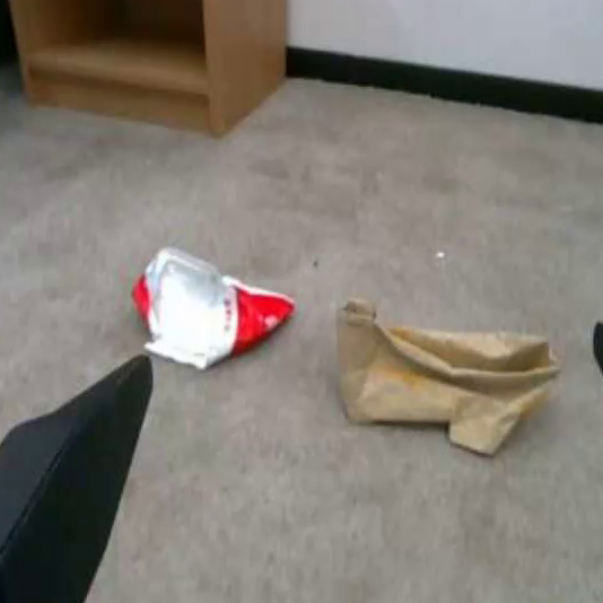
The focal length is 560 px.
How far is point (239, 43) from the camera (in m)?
0.962
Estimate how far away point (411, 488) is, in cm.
43.3
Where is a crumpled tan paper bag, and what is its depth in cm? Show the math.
Position in the image: (438, 375)
Opposite edges: (336, 359), (539, 401)
Apparent size = √((539 - 336)² + (401 - 359)²) = 207 px
Physical size ≈ 17.0 cm
Depth = focal length × physical size / apparent size = 560 × 17.0 / 207 = 46.0 cm
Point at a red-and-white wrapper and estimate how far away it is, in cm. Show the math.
Position in the image: (204, 308)
Opposite edges: (133, 287), (260, 342)
Apparent size = √((260 - 133)² + (342 - 287)²) = 138 px
Physical size ≈ 13.5 cm
Depth = focal length × physical size / apparent size = 560 × 13.5 / 138 = 54.8 cm
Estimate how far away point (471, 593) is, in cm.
37.2
